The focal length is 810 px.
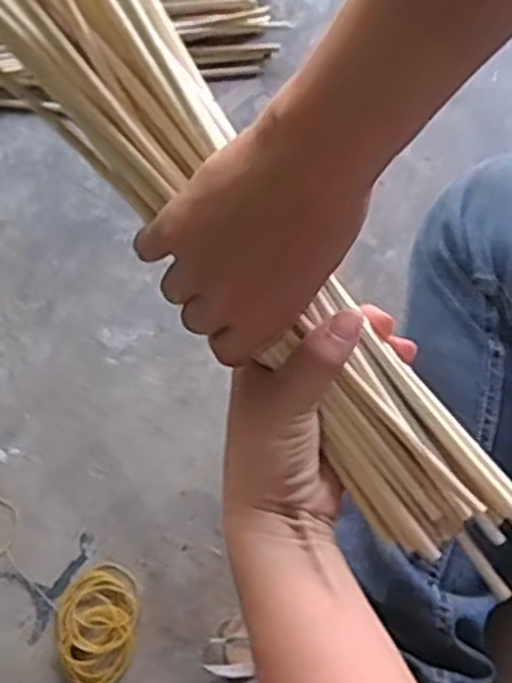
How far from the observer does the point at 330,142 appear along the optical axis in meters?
0.35

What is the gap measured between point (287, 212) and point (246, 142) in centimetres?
3.6

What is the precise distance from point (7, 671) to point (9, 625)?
0.03 metres

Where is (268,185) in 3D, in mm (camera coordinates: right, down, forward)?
(5, -70, 361)

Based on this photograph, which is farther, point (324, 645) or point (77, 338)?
point (77, 338)

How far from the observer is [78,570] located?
1.916 ft

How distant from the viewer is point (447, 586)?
52.7cm

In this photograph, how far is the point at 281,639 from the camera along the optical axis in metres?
0.38

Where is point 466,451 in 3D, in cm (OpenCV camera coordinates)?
(11.5, 6.0, 45.1)

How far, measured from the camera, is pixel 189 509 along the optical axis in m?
0.61

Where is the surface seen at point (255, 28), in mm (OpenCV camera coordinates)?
(-1, -299, 769)

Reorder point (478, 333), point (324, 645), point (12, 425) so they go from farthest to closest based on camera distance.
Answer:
point (12, 425) → point (478, 333) → point (324, 645)

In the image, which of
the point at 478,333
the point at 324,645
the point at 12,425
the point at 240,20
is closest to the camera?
the point at 324,645

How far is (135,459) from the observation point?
618 mm

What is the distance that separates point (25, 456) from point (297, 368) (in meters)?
0.29

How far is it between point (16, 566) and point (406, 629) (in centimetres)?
27.7

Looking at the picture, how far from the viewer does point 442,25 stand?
31.1 cm

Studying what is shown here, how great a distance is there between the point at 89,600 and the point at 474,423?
0.957 feet

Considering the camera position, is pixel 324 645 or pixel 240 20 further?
pixel 240 20

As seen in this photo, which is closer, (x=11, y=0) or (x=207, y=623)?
(x=11, y=0)

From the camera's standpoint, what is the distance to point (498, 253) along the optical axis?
1.768 feet

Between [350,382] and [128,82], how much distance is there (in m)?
0.19

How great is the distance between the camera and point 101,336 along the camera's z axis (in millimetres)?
656
